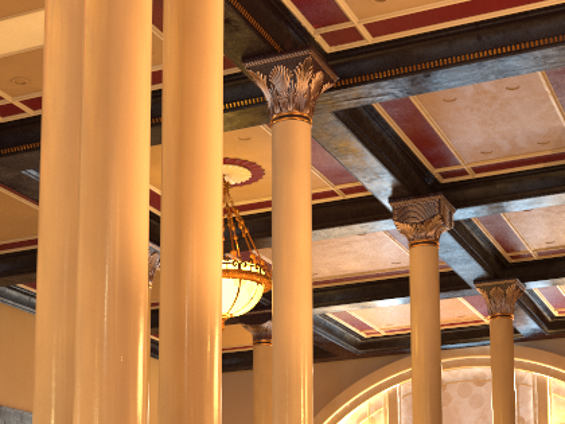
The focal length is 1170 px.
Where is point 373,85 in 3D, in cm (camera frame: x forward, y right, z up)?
(1123, 83, 114)

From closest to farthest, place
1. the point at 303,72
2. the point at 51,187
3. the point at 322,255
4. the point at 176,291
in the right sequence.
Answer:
the point at 176,291, the point at 51,187, the point at 303,72, the point at 322,255

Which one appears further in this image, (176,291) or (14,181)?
(14,181)

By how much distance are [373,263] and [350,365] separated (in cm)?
606

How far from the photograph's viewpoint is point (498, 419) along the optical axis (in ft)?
56.2

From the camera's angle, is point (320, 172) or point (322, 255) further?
point (322, 255)

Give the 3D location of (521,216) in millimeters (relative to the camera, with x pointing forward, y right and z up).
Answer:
(15853, 3196, -77)

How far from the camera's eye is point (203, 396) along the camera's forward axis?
20.5 ft

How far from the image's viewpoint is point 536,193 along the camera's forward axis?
14211mm

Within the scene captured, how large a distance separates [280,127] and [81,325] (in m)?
5.11

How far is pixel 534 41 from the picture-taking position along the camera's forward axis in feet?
34.8

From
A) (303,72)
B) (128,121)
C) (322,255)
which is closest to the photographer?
(128,121)

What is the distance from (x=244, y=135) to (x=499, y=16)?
136 inches

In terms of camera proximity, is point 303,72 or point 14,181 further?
point 14,181

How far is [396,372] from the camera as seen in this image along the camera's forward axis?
74.5 feet

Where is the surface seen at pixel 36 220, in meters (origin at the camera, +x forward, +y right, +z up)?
(15.67, -3.23, -0.13)

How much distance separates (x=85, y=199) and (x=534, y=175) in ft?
30.4

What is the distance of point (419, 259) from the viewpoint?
45.9 feet

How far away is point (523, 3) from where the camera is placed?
1048 cm

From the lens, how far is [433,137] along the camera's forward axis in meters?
13.3

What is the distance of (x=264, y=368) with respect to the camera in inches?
746

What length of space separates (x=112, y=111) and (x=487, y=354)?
17.1 meters

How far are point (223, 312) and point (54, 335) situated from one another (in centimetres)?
685
